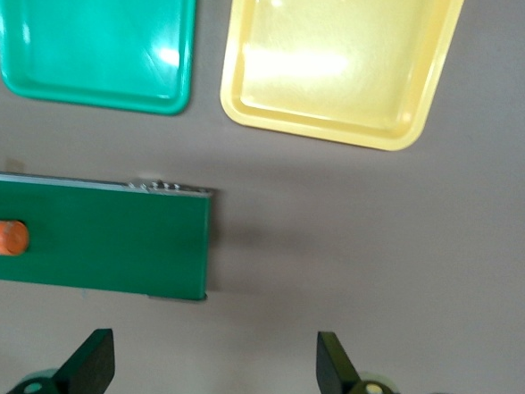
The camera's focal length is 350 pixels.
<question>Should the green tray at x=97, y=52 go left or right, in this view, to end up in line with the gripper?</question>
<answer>right</answer>
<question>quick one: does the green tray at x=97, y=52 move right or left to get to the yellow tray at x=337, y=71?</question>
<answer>right</answer>
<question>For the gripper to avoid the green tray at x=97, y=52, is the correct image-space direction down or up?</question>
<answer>down</answer>
